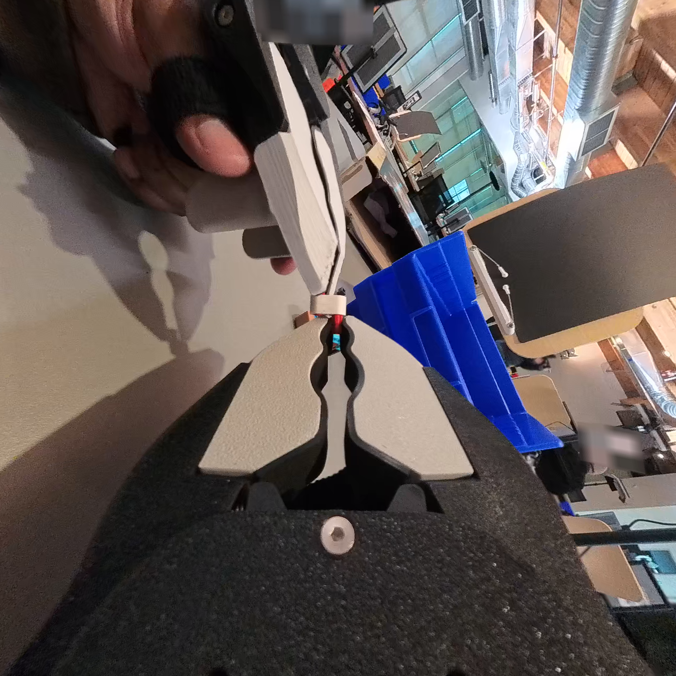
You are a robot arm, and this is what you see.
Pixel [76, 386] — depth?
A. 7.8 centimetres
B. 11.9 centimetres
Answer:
B.
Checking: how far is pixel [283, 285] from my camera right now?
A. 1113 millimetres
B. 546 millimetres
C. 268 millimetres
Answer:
C.
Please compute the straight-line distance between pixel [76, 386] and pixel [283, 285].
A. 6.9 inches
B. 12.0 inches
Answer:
A.
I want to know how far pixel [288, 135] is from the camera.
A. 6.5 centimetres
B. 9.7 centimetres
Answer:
B.
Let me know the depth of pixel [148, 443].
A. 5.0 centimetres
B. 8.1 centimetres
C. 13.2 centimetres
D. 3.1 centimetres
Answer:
C.
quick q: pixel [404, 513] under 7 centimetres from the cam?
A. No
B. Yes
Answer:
B.
